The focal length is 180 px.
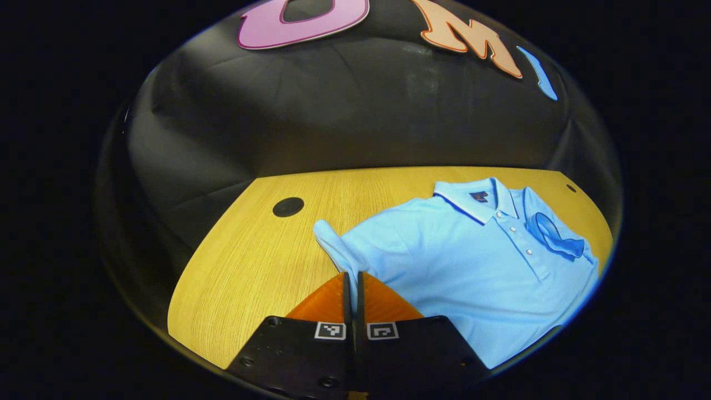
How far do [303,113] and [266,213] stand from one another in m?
0.21

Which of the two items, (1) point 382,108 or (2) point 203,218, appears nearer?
(1) point 382,108

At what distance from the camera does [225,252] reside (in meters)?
0.19

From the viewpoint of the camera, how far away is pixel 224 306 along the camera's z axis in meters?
0.12

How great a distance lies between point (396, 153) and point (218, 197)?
17.83 inches

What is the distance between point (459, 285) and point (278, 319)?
6.53 inches

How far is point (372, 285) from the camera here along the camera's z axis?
4.61 inches

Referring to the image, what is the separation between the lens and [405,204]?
26.4cm

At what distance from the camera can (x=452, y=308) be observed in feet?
0.39

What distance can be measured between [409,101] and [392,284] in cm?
33.4

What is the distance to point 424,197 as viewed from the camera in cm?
28.4

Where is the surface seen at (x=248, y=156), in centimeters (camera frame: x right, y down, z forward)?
(-23.6, -11.8, 32.8)

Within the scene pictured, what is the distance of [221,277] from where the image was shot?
0.16 meters

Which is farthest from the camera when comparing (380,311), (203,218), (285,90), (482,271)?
(203,218)

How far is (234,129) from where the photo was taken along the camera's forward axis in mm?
278

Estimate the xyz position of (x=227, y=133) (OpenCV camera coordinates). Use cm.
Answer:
(-27.6, -17.4, 27.9)

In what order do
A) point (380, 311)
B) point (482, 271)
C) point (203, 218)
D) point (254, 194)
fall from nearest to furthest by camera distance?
point (380, 311) → point (482, 271) → point (254, 194) → point (203, 218)

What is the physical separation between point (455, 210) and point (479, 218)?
0.137 feet

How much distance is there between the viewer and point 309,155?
0.34 m

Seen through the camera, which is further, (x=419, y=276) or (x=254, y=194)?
(x=254, y=194)

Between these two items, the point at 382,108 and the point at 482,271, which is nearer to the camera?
the point at 482,271

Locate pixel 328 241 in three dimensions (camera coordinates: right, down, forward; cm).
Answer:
(-2.8, 4.2, 17.1)

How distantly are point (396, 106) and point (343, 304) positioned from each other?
1.124ft
